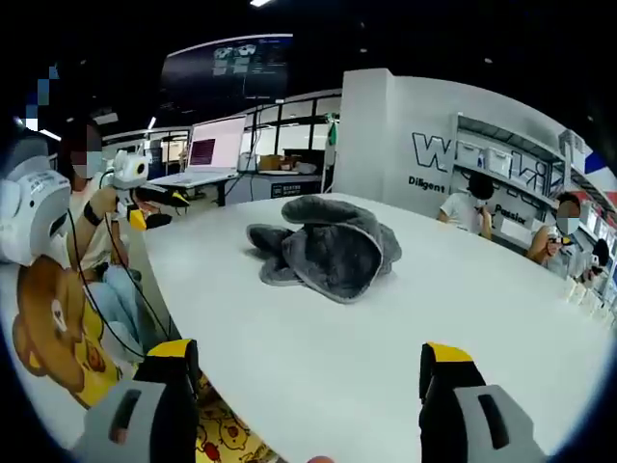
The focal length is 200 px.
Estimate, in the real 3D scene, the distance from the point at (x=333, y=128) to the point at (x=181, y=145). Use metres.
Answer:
4.24 m
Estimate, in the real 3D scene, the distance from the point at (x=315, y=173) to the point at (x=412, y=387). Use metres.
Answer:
2.97 m
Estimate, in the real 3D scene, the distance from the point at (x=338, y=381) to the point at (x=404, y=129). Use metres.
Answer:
3.03 m
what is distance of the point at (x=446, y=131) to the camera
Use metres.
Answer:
1.90 m
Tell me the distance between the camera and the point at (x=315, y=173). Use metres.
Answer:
2.86 m
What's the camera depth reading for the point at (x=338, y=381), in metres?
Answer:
0.18 m
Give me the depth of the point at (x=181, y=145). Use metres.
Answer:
4.16 m
